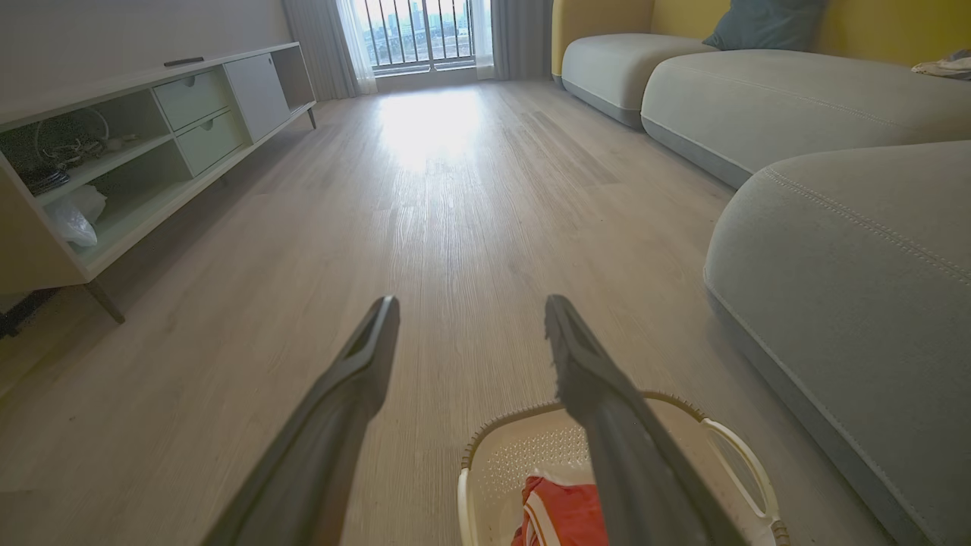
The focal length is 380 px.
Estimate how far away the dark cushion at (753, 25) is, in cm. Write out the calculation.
Actual span ≈ 38.1 cm
Endpoints: (716, 25), (819, 25)
Span in pixels = 819 - 716 = 103 px
Distance from the camera = focal length * actual span / span in pixels = 380 * 38.1 / 103 = 140.6 cm
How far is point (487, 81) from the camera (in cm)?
326.7
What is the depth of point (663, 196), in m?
1.23
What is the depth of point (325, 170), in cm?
171.1
